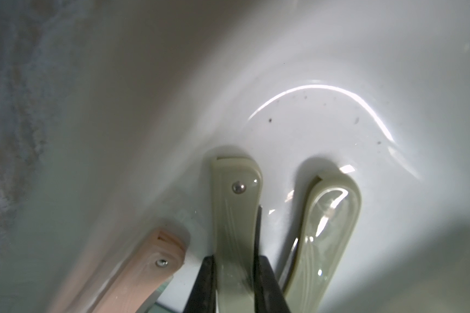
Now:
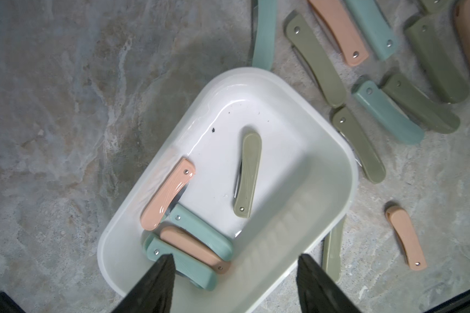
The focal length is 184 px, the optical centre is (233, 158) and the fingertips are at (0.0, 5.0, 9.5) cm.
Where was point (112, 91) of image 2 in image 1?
out of view
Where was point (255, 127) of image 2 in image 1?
[344, 159]
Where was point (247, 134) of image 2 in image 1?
[319, 183]
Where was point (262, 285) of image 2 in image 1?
out of view
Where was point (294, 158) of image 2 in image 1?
[430, 223]
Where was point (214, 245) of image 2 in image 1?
out of view
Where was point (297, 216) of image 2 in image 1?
out of view
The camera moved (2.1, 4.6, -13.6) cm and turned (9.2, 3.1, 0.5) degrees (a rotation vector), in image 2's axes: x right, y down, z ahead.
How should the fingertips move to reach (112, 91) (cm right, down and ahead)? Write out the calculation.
In image 1: out of view, so can't triangulate
Estimated depth ≈ 20.8 cm
Right of the camera ≈ -13.8 cm
Down from the camera ≈ -7.2 cm
From the fingertips = (right, down, depth) − fingertips = (-13.8, -7.2, 20.8) − (0.0, 5.0, 9.5) = (-13.8, -12.2, 11.3) cm
Between the fingers? no
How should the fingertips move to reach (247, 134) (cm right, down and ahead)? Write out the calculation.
In image 1: (319, 183)
Lens distortion: small
Without the rotation = (319, 183) rotated by (-9.2, -3.1, -0.5) degrees = (310, 212)
Shift in y = 212 − 134 = 78 px
Pixels from centre = 212 − 158 = 54 px
Depth = (focal length × move down − pixels from centre × move ahead) / shift = (184 × 4.6 − 54 × (-13.6)) / 78 = (846.4 − (-734.4)) / 78 = 1580.8 / 78 = 20.3 cm
Right of the camera ≈ 1.5 cm
Down from the camera ≈ -2.5 cm
From the fingertips = (right, down, depth) − fingertips = (1.5, -2.5, 20.3) − (0.0, 5.0, 9.5) = (1.5, -7.5, 10.8) cm
Between the fingers? no
